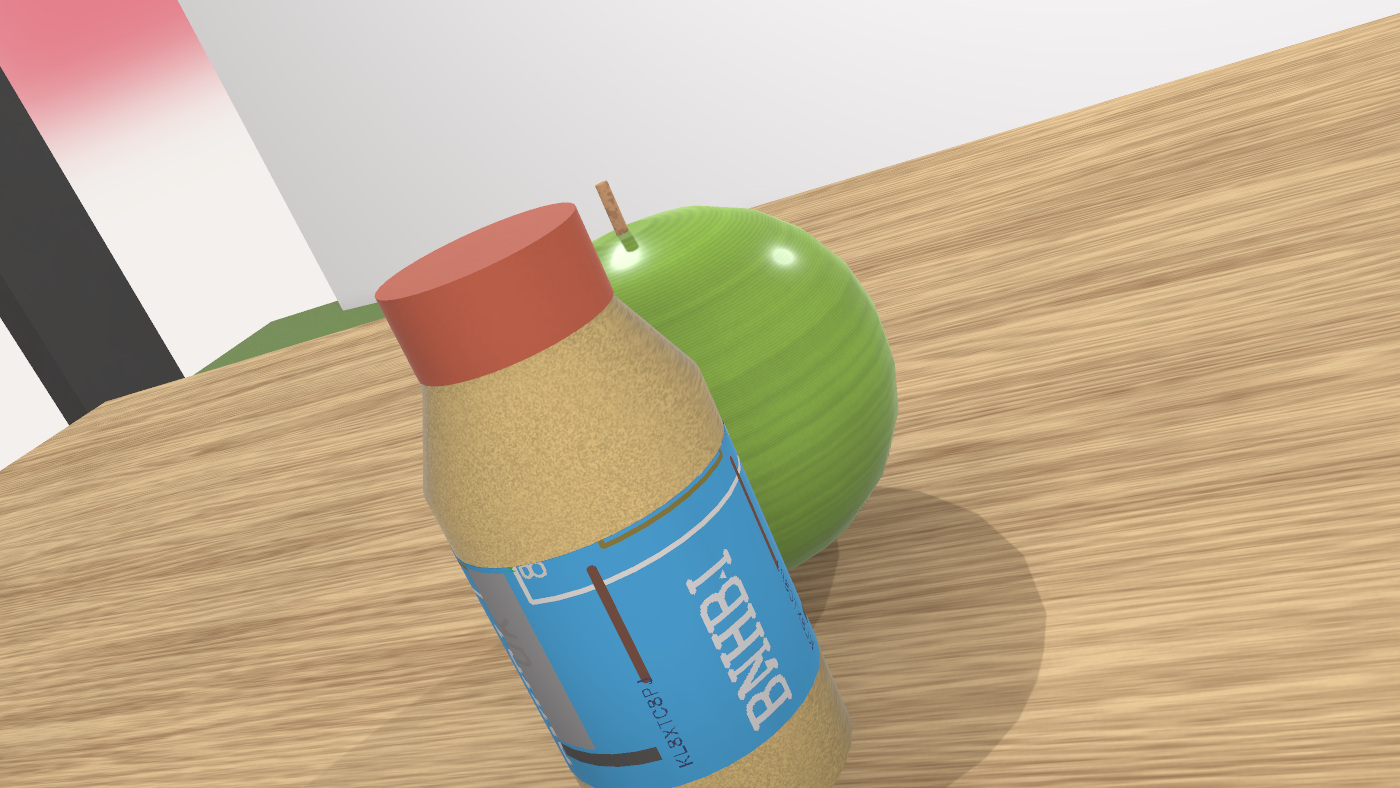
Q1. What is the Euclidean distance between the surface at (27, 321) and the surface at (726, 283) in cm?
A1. approx. 195.7 cm

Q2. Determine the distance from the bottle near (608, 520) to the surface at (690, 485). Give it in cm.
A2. approx. 1.3 cm

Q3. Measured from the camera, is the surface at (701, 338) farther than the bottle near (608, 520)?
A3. yes

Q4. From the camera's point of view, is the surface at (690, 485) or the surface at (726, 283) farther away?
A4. the surface at (726, 283)

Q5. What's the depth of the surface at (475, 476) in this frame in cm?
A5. approx. 16.4 cm

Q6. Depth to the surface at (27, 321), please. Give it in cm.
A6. approx. 188.6 cm

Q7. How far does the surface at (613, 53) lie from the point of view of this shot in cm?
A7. approx. 453.0 cm

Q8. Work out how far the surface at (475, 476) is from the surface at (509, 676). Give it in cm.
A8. approx. 10.4 cm

